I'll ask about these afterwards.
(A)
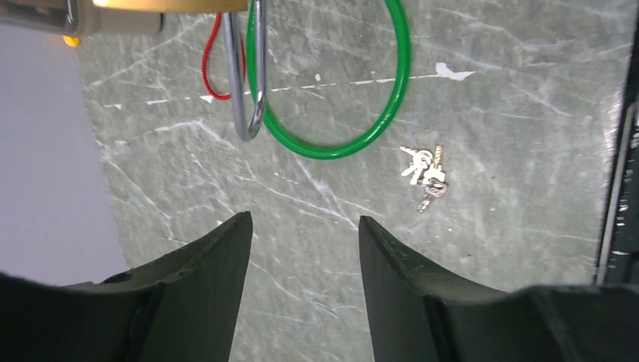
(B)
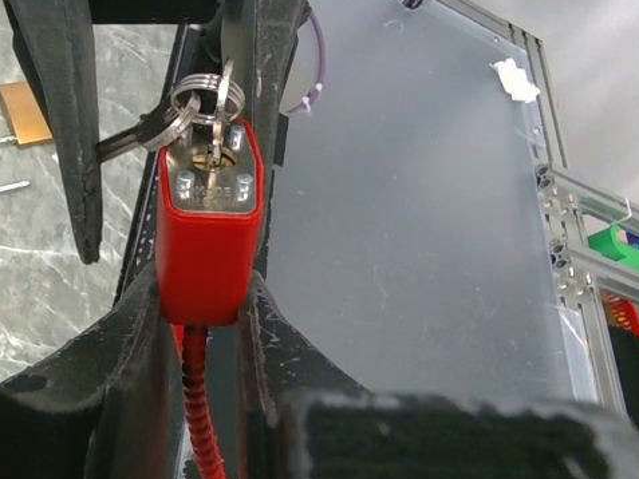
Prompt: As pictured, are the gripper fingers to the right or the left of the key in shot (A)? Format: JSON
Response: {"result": "left"}

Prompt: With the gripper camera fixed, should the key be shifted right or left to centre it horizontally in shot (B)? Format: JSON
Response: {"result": "right"}

